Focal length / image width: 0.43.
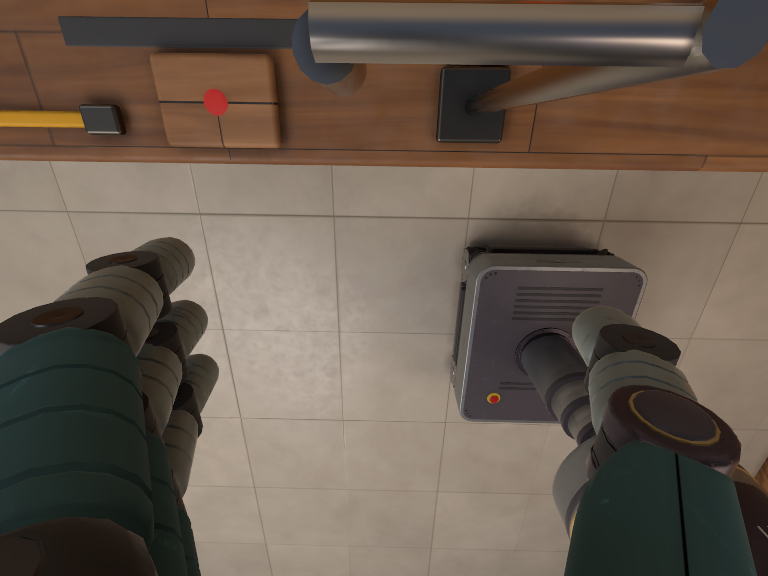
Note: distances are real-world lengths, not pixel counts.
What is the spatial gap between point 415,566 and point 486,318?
1.947 meters

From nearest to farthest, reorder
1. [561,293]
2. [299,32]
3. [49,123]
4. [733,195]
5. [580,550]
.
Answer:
[580,550], [299,32], [49,123], [561,293], [733,195]

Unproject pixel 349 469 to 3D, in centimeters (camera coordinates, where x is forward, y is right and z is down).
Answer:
(185.5, -18.2, 95.7)

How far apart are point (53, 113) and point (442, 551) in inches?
102.22

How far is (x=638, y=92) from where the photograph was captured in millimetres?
412

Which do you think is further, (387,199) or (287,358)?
(287,358)

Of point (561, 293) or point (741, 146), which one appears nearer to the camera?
point (741, 146)

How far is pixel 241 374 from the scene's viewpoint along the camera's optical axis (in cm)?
161.3

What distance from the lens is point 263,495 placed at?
195.0 centimetres

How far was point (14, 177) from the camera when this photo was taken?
1.270m

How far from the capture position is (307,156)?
0.447 m

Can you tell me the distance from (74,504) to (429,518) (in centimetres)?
235.7

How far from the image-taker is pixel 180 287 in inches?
56.62

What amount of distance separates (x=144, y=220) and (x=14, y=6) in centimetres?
106.2

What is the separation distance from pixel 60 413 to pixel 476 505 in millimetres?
2302

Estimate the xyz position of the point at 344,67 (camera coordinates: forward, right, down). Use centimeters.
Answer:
(12.8, -1.4, -8.1)

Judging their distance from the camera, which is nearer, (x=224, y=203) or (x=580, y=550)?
(x=580, y=550)

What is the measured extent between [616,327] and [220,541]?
2.707 m

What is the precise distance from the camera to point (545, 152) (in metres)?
0.441

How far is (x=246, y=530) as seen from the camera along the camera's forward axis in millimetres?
2079

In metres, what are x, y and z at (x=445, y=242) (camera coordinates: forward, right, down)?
(1.342, 0.235, -0.174)

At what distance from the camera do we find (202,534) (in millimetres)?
2102

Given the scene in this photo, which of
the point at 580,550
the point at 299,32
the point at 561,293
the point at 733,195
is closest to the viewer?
the point at 580,550
